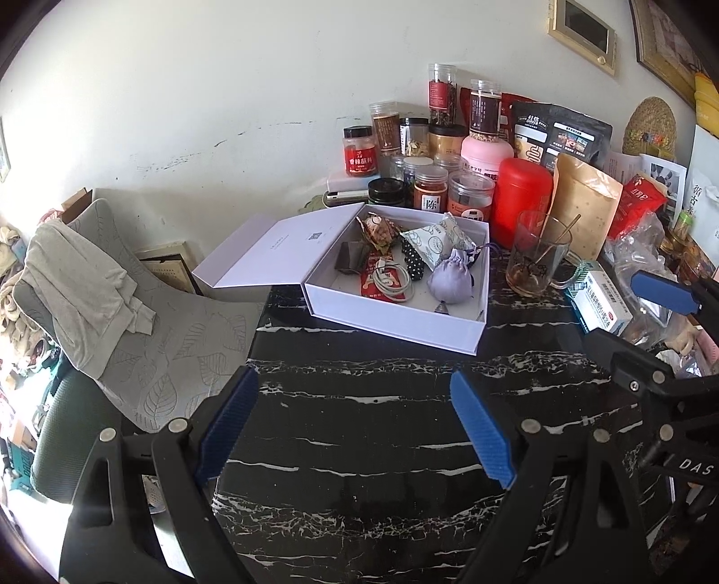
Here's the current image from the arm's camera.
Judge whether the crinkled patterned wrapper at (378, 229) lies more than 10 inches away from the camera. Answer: Yes.
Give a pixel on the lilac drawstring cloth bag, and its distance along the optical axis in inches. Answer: (450, 279), 14.0 inches
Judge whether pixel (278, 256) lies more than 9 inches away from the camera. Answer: Yes.
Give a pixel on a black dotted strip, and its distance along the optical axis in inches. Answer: (414, 263), 16.1 inches
